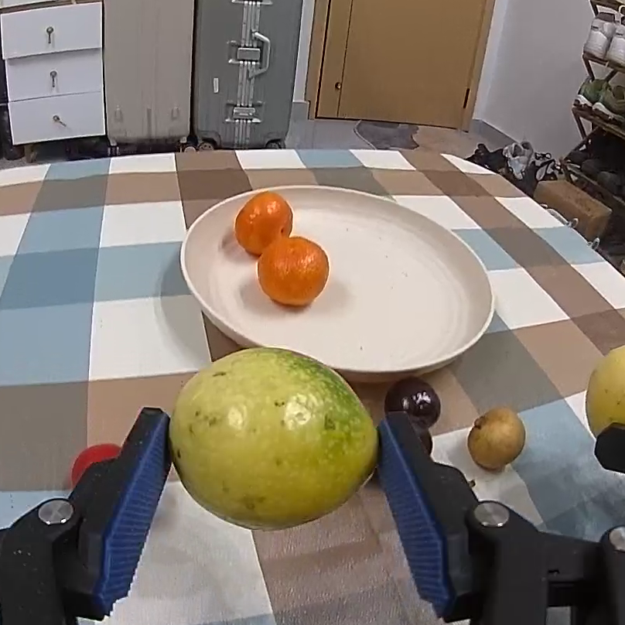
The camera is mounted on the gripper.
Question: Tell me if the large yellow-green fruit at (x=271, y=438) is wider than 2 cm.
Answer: Yes

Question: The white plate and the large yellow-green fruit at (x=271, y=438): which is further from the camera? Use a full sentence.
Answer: In this photo, of the white plate and the large yellow-green fruit at (x=271, y=438), the more distant one is the white plate.

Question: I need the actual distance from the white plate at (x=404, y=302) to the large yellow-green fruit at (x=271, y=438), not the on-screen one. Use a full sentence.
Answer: A straight line from the white plate at (x=404, y=302) to the large yellow-green fruit at (x=271, y=438) would be 21.8 cm long.

